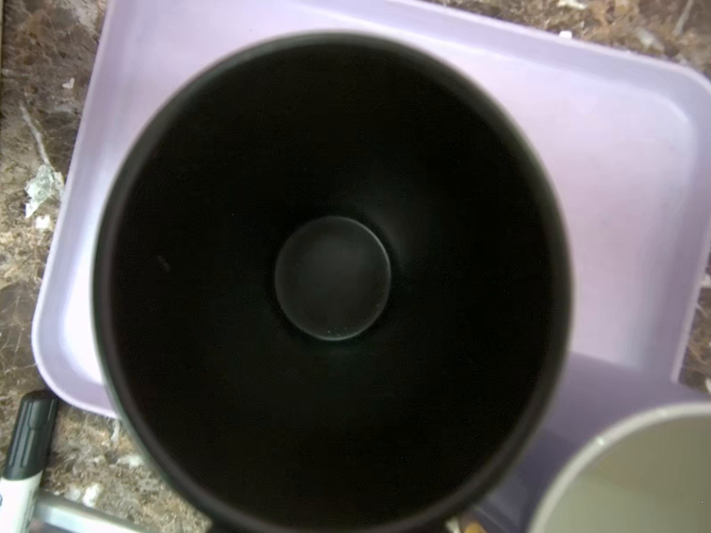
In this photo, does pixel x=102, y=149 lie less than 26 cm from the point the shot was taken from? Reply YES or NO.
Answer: YES.
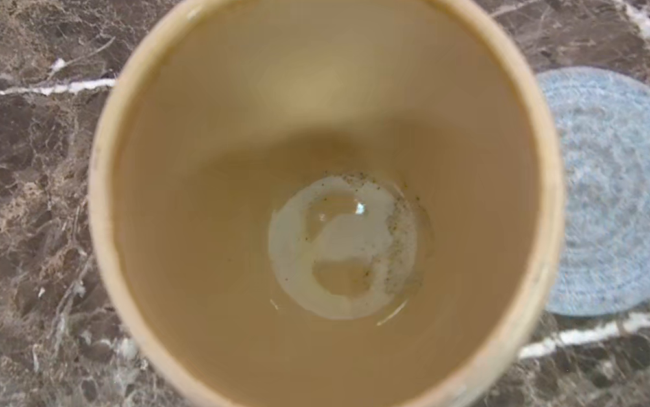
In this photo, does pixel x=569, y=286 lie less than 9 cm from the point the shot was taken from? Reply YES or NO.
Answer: NO.
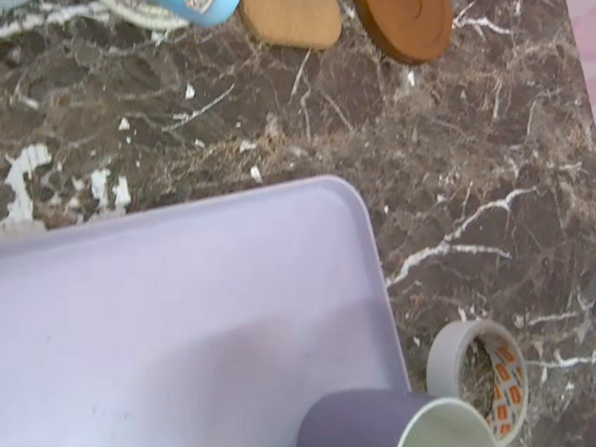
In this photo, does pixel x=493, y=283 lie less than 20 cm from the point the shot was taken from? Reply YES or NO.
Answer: NO.
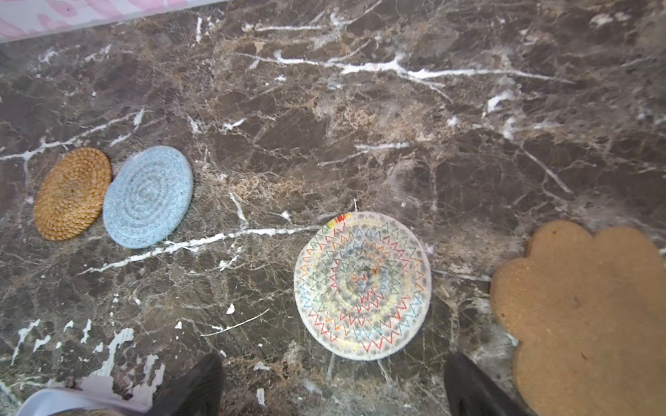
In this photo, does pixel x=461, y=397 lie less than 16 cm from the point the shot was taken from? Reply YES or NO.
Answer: YES.
